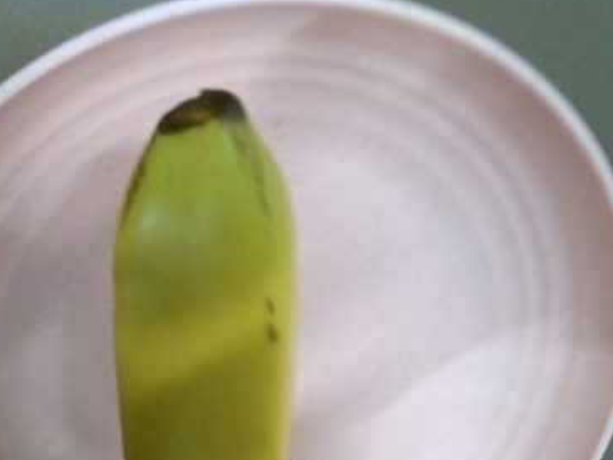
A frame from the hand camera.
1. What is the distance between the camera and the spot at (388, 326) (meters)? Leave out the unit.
0.178
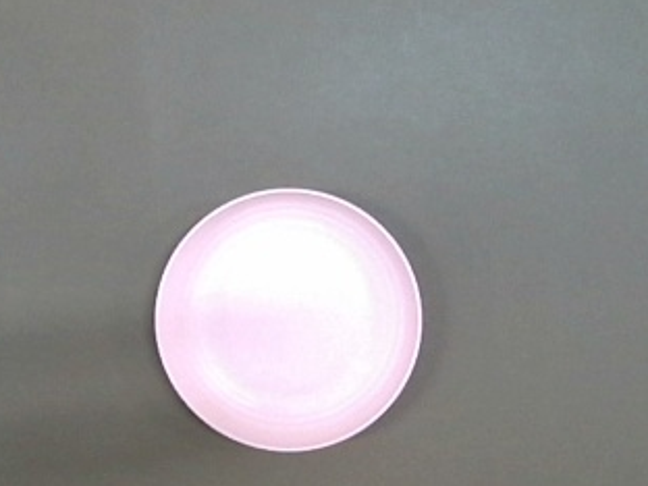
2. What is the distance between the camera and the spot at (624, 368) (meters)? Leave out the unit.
0.627
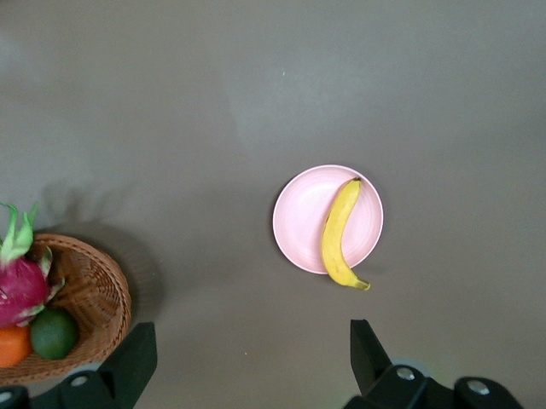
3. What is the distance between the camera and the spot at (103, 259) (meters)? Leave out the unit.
0.523
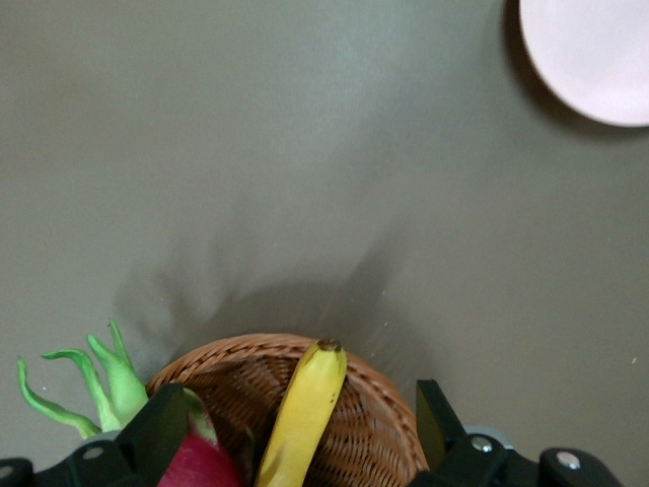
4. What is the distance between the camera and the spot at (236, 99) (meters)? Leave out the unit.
0.327
